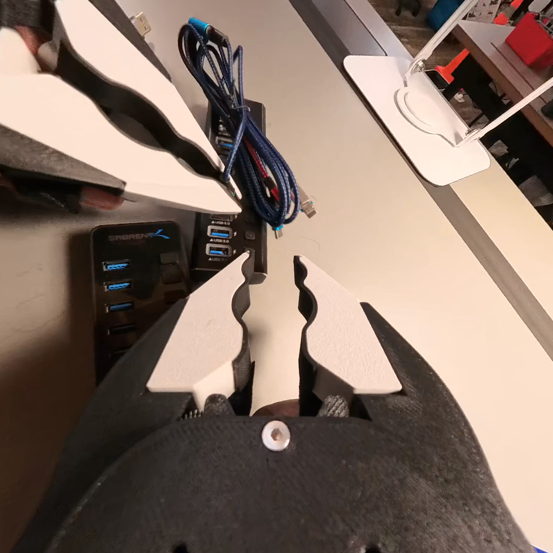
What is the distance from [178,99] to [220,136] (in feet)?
0.226

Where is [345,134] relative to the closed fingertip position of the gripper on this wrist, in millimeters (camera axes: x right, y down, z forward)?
(83, -154, 119)

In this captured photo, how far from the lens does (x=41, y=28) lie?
9.1cm

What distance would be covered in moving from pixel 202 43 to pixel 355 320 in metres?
0.207

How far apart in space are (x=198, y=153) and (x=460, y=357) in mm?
267

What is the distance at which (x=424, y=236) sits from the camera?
0.252 meters

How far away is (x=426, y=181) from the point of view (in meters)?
0.287

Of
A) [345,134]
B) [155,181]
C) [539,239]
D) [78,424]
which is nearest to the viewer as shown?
[78,424]

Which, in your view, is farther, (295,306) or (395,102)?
(395,102)

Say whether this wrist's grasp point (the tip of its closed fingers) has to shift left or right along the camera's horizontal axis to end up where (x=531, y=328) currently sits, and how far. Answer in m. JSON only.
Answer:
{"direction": "right", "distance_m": 0.279}

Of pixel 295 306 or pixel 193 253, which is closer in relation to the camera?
pixel 193 253

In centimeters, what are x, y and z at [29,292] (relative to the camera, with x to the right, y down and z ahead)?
(-14.4, 0.9, 13.5)

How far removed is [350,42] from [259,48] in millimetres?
166

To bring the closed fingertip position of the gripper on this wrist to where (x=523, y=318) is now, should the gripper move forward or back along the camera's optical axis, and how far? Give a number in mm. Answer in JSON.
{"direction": "forward", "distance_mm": 100}

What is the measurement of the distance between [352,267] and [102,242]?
186mm

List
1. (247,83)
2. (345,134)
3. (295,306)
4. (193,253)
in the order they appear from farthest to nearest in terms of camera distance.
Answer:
(345,134)
(247,83)
(295,306)
(193,253)

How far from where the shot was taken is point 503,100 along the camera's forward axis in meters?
1.137

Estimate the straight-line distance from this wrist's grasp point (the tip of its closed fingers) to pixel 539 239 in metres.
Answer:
0.400

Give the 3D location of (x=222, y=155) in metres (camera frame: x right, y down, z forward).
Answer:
(-0.041, -0.093, 0.177)

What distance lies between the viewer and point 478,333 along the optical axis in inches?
8.95

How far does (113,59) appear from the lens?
3.85 inches

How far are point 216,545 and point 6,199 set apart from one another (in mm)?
216

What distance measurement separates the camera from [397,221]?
248mm

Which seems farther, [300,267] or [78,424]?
[300,267]

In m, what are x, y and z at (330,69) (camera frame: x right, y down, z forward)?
(0.072, -0.275, 0.308)

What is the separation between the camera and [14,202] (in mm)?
148

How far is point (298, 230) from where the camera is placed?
0.206 m
